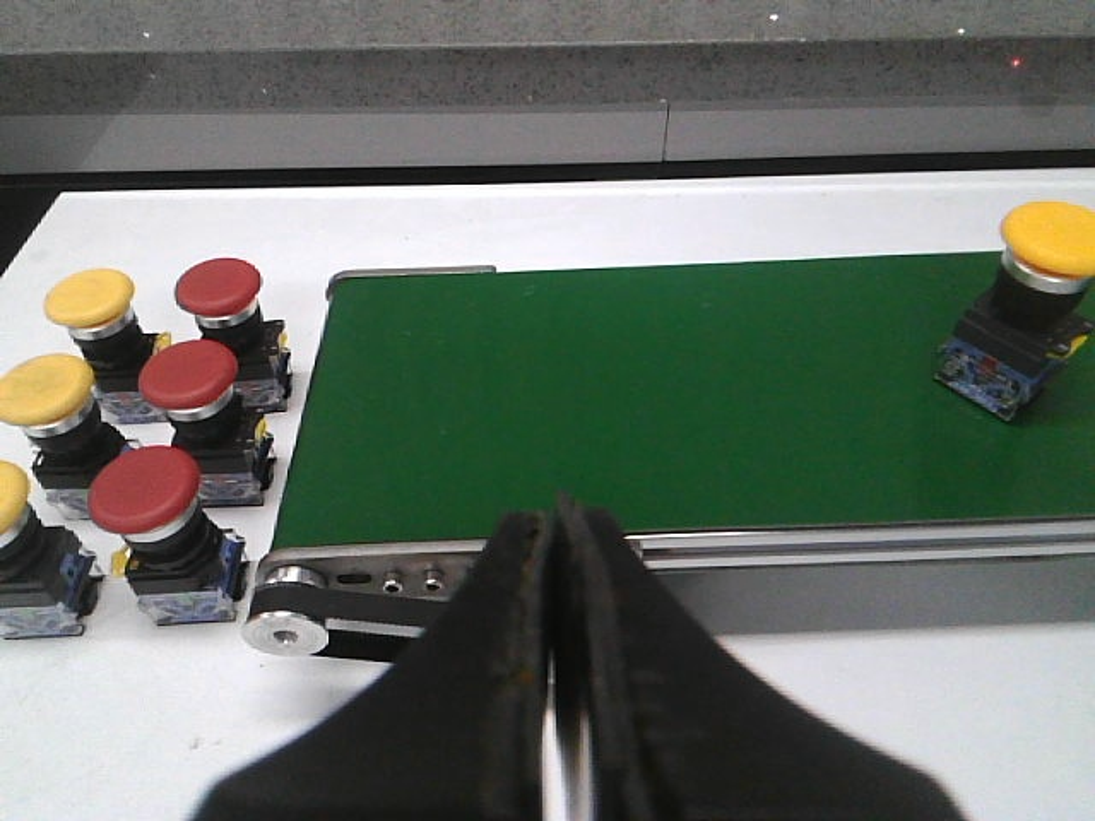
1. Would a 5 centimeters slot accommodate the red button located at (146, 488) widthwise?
Yes
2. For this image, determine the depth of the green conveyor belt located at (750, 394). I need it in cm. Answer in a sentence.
The estimated depth of the green conveyor belt located at (750, 394) from the camera is 33.7 centimeters.
